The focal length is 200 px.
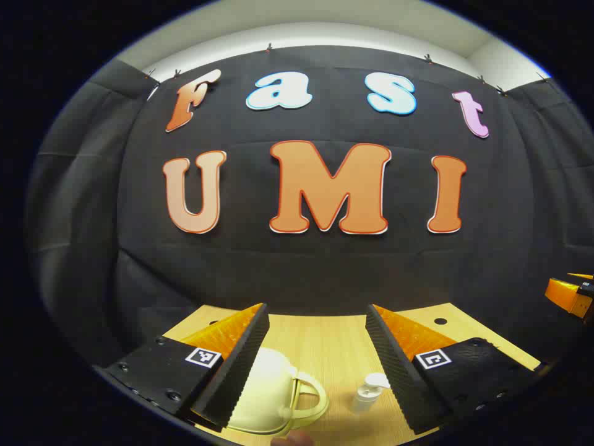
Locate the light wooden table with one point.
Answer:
(332, 347)

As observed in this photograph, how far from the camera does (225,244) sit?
681 millimetres

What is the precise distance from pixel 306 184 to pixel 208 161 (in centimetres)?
37.3

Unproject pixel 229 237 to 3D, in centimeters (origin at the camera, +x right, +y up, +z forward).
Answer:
(-23.9, -5.7, 67.3)

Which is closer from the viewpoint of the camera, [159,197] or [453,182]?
[453,182]

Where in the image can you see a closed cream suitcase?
(264,393)

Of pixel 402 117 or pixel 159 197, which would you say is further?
pixel 159 197

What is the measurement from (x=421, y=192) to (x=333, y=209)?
307 mm

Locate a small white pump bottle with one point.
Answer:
[368,391]

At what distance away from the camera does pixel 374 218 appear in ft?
1.928

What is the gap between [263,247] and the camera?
0.667 m

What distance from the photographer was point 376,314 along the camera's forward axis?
120mm

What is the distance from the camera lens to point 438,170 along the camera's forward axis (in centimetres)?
51.4

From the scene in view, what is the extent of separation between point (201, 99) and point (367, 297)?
1.118 metres

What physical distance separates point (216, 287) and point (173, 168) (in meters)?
0.564

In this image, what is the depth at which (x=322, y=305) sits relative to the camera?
2.250ft

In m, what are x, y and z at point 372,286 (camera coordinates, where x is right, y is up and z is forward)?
(0.266, -0.258, 0.636)

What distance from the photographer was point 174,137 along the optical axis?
2.092 feet

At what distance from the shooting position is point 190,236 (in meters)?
0.687
